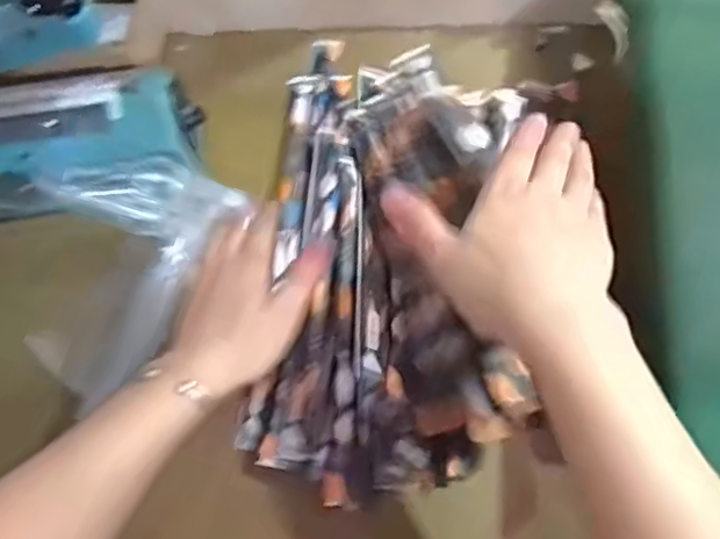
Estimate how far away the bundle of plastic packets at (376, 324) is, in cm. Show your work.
Edge pixels: (417, 46), (352, 504)
Real span ≈ 32.0 cm
Span in pixels = √((417 - 352)² + (504 - 46)²) = 463 px
Focal length ≈ 710 px
Distance from the camera = focal length · real span / span in pixels = 710 · 32.0 / 463 = 49.1 cm
